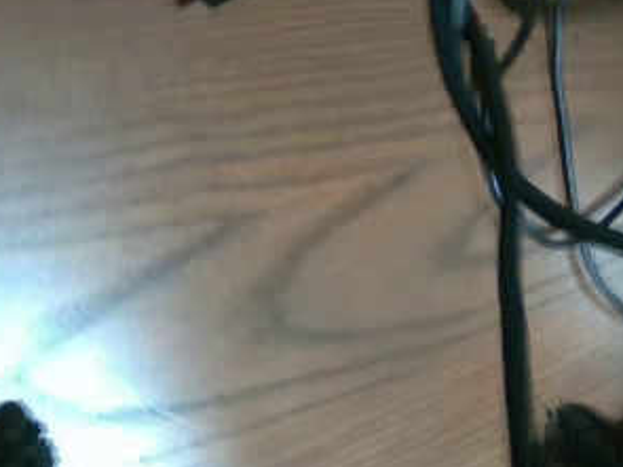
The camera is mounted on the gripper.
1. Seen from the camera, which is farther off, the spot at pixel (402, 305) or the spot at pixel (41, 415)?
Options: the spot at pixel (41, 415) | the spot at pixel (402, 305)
the spot at pixel (402, 305)
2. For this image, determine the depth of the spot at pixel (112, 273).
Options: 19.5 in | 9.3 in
9.3 in
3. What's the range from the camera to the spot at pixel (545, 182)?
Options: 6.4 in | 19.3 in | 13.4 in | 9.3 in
13.4 in
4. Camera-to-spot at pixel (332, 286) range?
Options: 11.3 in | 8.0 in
11.3 in
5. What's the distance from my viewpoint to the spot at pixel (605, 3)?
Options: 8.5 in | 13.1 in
13.1 in
